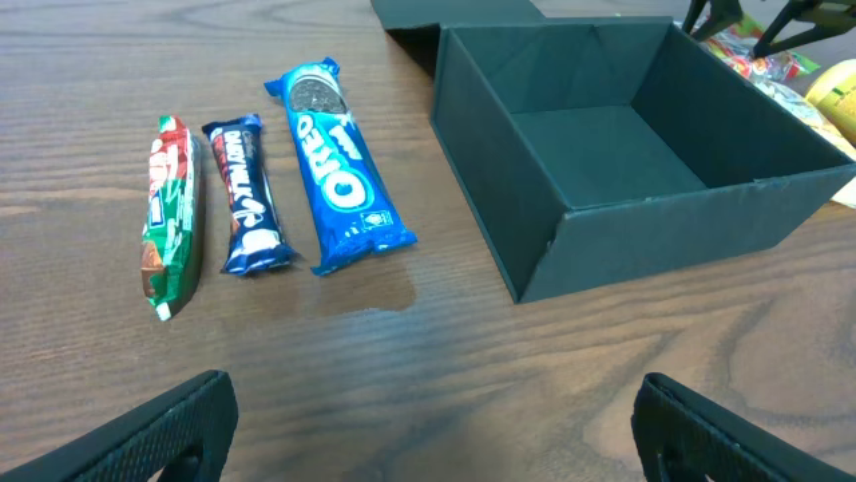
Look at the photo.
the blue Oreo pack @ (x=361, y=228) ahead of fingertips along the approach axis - 146 mm
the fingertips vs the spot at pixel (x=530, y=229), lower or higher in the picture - Lower
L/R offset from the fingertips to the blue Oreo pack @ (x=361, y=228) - Left: 37 mm
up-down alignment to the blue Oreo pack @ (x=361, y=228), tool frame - Down: 25 mm
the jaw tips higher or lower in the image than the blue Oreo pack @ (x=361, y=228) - Lower
